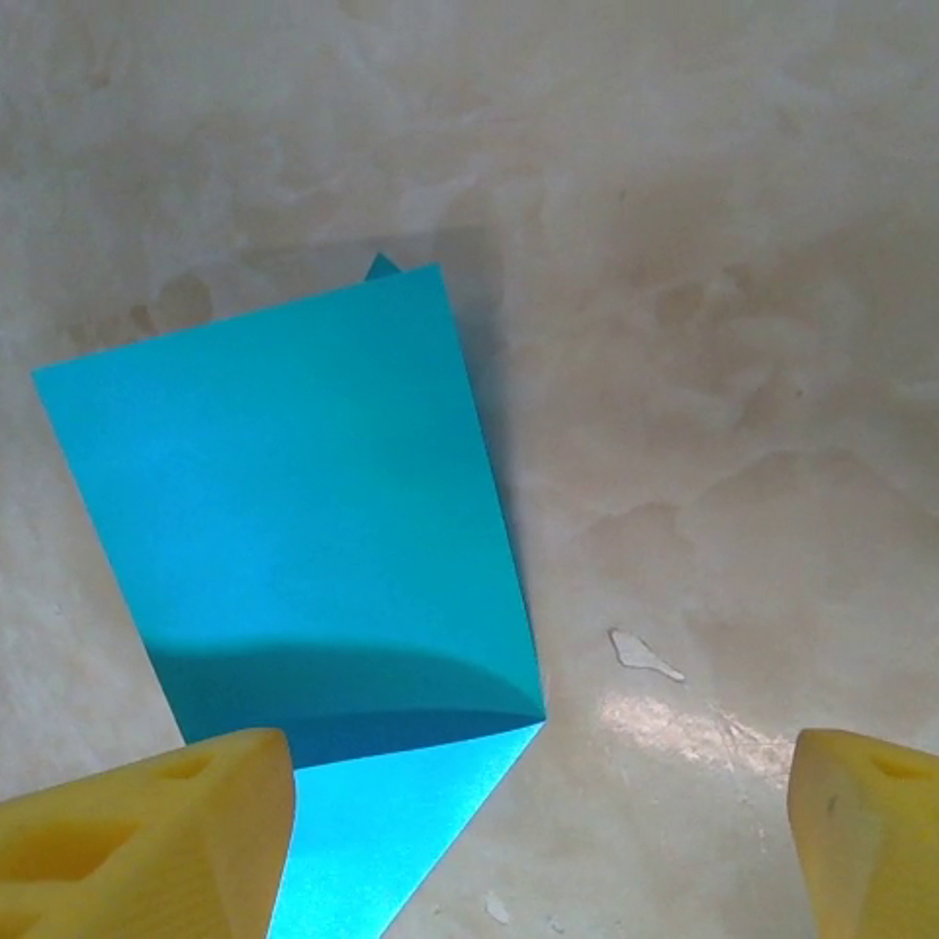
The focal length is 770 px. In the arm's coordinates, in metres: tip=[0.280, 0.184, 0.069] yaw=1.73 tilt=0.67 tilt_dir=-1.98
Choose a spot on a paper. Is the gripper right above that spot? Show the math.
Paper: at (278, 464)
Going straight down, the gripper lands at: (718, 638)
Error right in the image ≈ -0.082 m
Error up in the image ≈ 0.031 m
Image right, in the arm's axes = (cos(yaw), sin(yaw)) = (cos(1.73), sin(1.73)) = (-0.159, 0.987)
Image up, in the arm's axes = (-sin(yaw), cos(yaw)) = (-0.987, -0.159)
Move = error right × image right + error up × image up = -0.082 × (-0.159, 0.987) + 0.031 × (-0.987, -0.159) = (-0.018, -0.086) m
Goal = tip + move = (0.280, 0.184) + (-0.018, -0.086) = (0.262, 0.098) m
Distance to move = √((-0.018)² + (-0.086)²) = 0.088 m
Lined up (within 0.02 m)? 0.088 ≥ 0.02, so no
